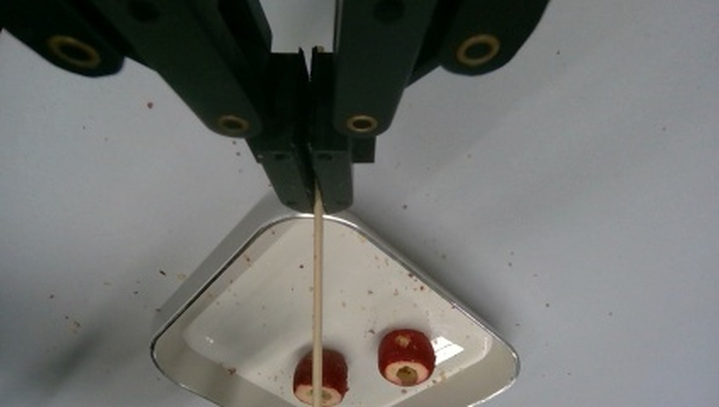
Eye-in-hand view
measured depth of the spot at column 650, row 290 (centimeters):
17.4
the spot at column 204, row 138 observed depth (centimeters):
14.5
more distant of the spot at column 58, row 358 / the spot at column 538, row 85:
spot at column 58, row 358
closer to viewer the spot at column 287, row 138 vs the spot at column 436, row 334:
spot at column 287, row 138
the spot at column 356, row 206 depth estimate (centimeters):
15.8
